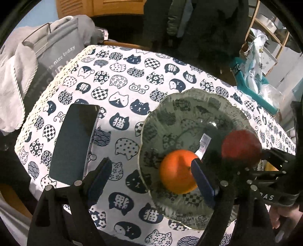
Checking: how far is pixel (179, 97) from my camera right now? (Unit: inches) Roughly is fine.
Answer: approximately 9 in
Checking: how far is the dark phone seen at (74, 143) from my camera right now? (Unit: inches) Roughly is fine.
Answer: approximately 7 in
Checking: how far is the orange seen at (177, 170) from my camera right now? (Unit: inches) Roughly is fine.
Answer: approximately 5 in
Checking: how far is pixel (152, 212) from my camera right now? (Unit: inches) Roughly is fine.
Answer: approximately 6 in
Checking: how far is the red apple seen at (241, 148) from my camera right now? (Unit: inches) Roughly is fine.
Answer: approximately 5 in
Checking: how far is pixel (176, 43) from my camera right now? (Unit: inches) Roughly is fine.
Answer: approximately 16 in
